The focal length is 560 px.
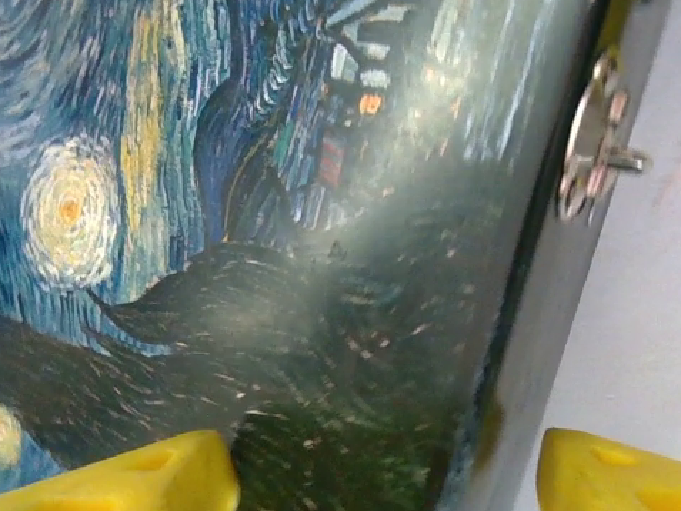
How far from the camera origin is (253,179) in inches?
3.42

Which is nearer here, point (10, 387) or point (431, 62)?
point (431, 62)

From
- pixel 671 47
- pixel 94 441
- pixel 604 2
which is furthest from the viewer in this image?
pixel 671 47

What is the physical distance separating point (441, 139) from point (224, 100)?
38 mm

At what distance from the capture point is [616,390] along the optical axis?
138 mm

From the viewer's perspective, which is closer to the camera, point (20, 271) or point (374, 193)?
point (374, 193)

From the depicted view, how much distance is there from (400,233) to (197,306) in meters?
0.04

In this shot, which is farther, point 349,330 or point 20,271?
point 20,271

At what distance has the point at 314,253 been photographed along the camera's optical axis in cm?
8.1

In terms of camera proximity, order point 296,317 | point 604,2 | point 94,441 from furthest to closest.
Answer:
point 94,441, point 296,317, point 604,2

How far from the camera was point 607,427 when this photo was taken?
0.14m

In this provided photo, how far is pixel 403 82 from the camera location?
0.241 ft

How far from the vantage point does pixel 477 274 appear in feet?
0.23

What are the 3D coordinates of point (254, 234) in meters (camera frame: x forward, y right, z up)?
(0.086, -0.013, 0.003)

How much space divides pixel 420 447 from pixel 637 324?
8.9 centimetres

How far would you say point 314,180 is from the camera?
80mm

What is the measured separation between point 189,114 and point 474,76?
0.05m

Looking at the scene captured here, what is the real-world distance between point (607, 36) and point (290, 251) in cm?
5.0

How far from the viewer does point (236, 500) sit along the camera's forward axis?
0.09 metres

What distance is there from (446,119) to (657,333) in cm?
9.7

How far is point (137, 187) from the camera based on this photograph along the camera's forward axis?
101 mm

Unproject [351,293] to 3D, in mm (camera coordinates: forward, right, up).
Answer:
(78, 2, -5)

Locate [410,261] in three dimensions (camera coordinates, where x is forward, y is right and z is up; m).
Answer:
(0.073, 0.009, -0.001)
